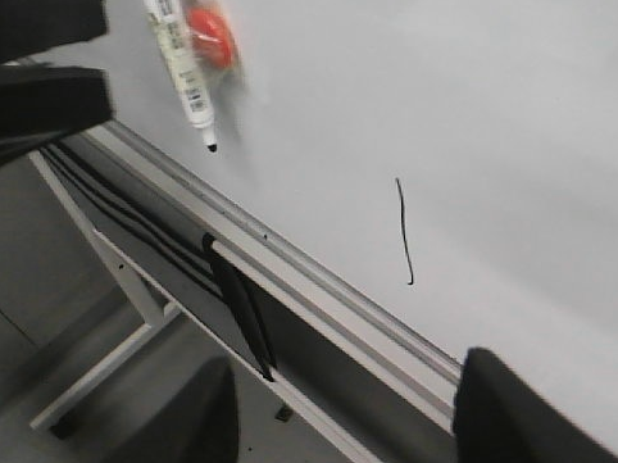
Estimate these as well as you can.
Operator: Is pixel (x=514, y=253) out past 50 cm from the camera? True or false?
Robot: False
